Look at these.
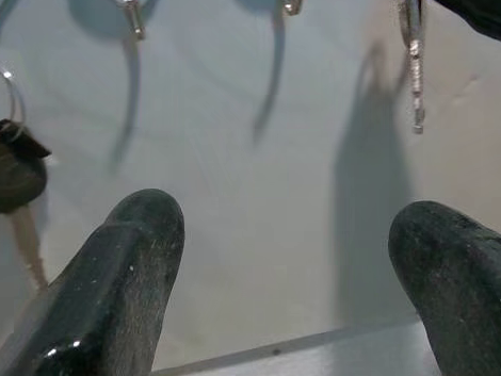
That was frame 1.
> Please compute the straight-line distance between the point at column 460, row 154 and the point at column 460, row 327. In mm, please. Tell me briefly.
approx 171mm
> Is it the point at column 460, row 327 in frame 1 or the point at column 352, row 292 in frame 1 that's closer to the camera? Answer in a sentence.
The point at column 460, row 327 in frame 1 is in front.
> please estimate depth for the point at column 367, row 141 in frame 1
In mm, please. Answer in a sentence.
It's roughly 211mm from the lens.
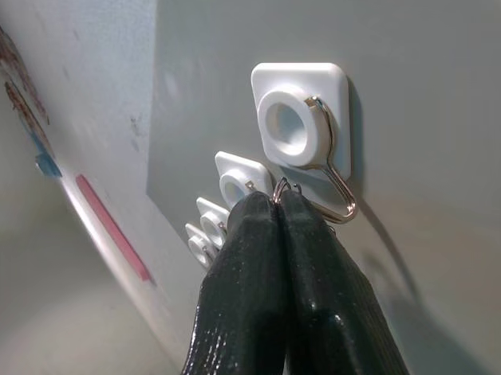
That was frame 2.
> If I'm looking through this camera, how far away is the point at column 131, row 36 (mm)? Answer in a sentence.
It's about 211mm away.
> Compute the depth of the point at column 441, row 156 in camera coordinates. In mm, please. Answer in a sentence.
It's about 87mm away.
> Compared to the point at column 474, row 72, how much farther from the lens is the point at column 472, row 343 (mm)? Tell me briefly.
Approximately 40mm.
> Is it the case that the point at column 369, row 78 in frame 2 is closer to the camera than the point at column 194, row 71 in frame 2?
yep
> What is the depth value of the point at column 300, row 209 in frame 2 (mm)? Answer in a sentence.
It's roughly 80mm from the lens.
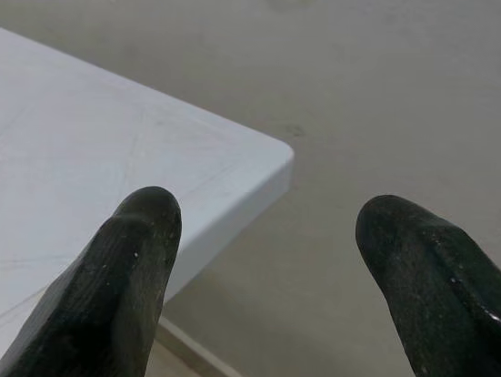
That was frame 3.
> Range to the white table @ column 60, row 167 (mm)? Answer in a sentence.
It's 305mm away.
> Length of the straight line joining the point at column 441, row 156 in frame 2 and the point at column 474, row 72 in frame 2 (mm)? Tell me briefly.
approx 23mm
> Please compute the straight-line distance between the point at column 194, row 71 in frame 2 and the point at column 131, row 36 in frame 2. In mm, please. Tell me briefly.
76mm
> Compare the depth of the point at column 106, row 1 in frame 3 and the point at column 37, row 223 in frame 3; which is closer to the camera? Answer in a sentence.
The point at column 37, row 223 in frame 3 is closer to the camera.
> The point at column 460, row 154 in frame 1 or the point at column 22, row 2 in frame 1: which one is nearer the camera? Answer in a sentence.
The point at column 22, row 2 in frame 1 is nearer.
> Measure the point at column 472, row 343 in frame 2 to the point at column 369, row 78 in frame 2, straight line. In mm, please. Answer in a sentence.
It comes to 98mm.
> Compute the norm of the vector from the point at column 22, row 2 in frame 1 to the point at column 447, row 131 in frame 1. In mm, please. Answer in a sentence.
I get 198mm.
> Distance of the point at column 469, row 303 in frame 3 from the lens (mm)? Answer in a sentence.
The camera is 61mm from the point at column 469, row 303 in frame 3.
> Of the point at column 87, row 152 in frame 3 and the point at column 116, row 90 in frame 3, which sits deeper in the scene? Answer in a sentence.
I think the point at column 116, row 90 in frame 3.
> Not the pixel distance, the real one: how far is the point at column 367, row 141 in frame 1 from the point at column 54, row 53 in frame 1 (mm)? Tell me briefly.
145mm
